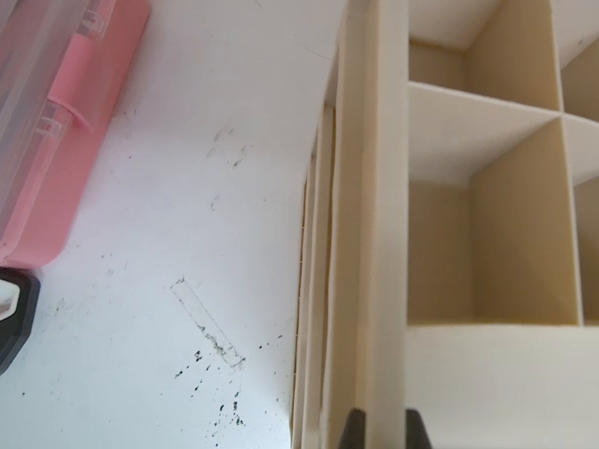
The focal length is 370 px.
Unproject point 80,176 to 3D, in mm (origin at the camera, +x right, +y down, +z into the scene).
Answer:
(-167, -36, 345)

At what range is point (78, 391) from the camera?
0.33m

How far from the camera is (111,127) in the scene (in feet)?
1.22

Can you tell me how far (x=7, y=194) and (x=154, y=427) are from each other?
18.7 cm

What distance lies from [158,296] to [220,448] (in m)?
0.13

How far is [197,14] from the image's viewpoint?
1.309ft

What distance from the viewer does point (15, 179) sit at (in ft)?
0.91

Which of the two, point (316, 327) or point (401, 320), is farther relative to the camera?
point (316, 327)

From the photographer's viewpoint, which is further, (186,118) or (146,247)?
(186,118)

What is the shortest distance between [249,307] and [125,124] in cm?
18.8

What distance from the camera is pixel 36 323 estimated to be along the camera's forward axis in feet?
1.12

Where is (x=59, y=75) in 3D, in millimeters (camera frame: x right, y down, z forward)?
(-152, -93, 288)

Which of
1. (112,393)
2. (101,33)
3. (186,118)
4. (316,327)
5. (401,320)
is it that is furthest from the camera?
(186,118)

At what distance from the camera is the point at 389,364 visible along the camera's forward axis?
2.80 inches

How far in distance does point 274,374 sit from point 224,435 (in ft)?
0.18

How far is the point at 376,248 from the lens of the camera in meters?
0.07

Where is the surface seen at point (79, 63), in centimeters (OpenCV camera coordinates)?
(-14.4, -10.3, 29.4)

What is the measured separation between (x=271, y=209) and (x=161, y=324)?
12.6cm

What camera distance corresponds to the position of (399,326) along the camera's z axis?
72 mm

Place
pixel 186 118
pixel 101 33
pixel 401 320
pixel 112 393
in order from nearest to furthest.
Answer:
pixel 401 320 → pixel 101 33 → pixel 112 393 → pixel 186 118

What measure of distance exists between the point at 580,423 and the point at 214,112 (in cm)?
36.0

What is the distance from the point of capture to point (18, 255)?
0.993 feet
